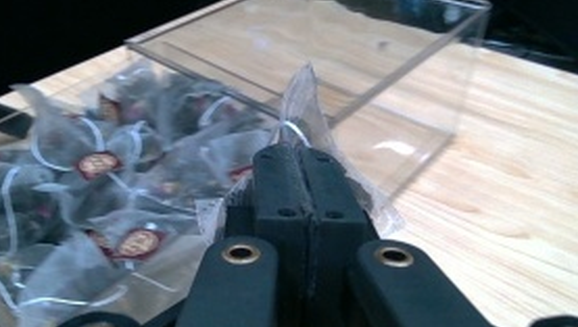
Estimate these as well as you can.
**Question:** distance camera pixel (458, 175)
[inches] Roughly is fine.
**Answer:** 14 in.

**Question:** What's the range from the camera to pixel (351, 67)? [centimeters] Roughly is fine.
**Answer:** 42 cm.

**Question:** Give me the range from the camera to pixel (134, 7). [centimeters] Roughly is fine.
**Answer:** 118 cm.

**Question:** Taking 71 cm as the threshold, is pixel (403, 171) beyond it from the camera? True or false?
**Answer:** False.

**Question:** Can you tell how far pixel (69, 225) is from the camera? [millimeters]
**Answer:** 201 mm.

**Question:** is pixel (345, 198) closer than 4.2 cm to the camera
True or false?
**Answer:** False.

